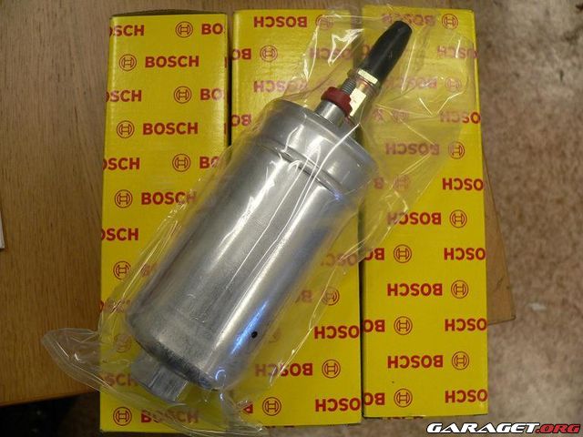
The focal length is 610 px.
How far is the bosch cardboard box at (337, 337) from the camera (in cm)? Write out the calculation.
Edges: (284, 10), (308, 424)
Actual span ~ 24.4 cm
Span in pixels = sqrt((308 - 284)**2 + (424 - 10)**2) = 415 px
Depth = focal length * actual span / span in pixels = 610 * 24.4 / 415 = 35.9 cm
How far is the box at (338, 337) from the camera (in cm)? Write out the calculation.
Edges: (284, 10), (307, 424)
Actual span ~ 24.4 cm
Span in pixels = sqrt((307 - 284)**2 + (424 - 10)**2) = 415 px
Depth = focal length * actual span / span in pixels = 610 * 24.4 / 415 = 35.9 cm
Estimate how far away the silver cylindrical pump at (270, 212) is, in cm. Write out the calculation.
Edges: (400, 19), (149, 392)
Actual span ~ 21.8 cm
Span in pixels = sqrt((400 - 149)**2 + (392 - 19)**2) = 450 px
Depth = focal length * actual span / span in pixels = 610 * 21.8 / 450 = 29.6 cm
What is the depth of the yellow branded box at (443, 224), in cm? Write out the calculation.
Edges: (428, 55), (428, 415)
Actual span ~ 21.4 cm
Span in pixels = 415 - 55 = 360 px
Depth = focal length * actual span / span in pixels = 610 * 21.4 / 360 = 36.3 cm
